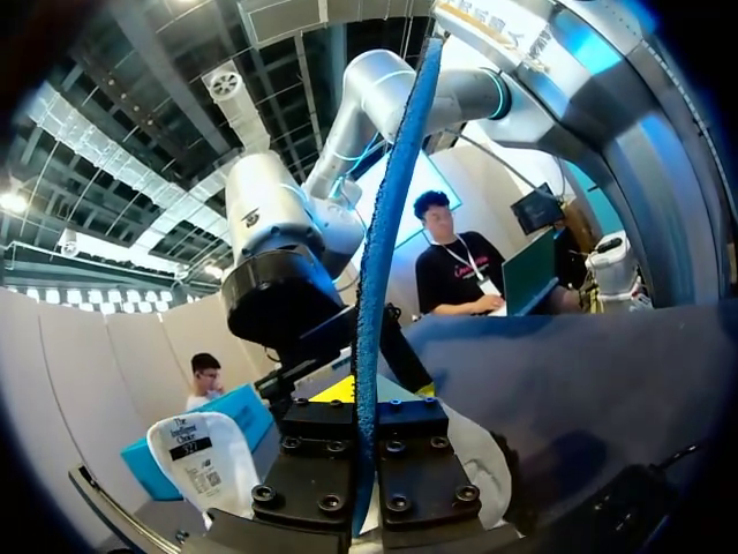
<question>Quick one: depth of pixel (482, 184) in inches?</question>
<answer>88.3</answer>
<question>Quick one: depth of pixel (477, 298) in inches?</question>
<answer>45.3</answer>
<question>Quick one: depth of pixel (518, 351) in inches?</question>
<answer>11.8</answer>
